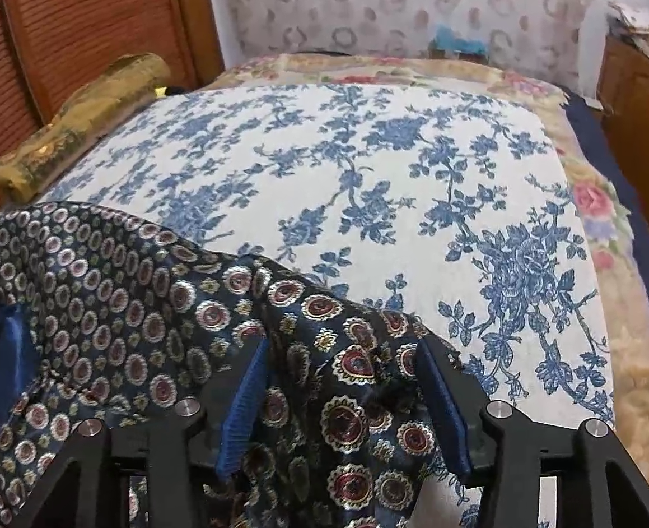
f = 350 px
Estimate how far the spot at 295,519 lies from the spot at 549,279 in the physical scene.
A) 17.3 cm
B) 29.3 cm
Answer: A)
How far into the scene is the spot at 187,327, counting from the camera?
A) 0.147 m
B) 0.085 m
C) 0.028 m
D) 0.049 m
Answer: A)
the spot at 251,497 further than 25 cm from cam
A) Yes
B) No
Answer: B)
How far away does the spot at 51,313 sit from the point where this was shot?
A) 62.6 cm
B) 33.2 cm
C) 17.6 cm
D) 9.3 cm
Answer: C)
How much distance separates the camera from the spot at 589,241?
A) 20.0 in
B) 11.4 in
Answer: A)
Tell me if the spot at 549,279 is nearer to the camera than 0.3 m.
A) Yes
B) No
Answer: A)
